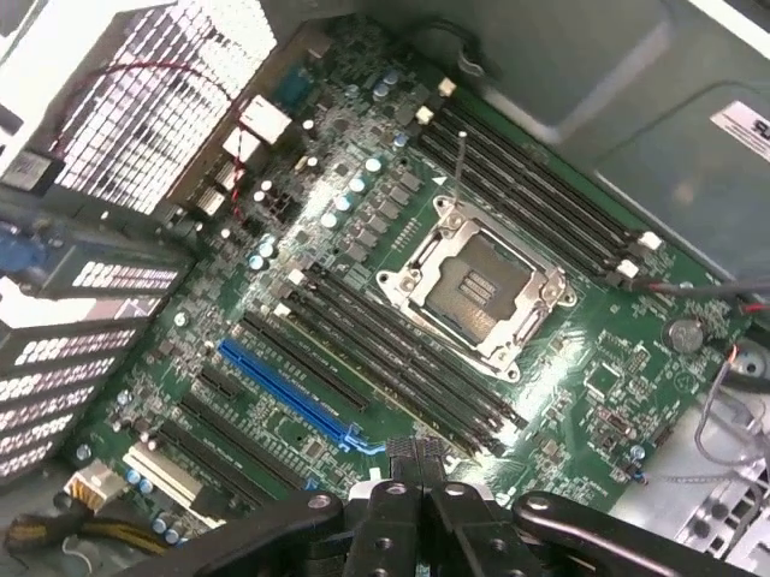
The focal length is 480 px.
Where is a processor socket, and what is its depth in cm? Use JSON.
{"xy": [474, 287], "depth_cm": 27.9}
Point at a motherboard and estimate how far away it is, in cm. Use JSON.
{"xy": [426, 281], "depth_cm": 27.5}
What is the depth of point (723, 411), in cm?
29.3
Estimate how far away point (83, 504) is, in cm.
24.3
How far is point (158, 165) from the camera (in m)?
0.23
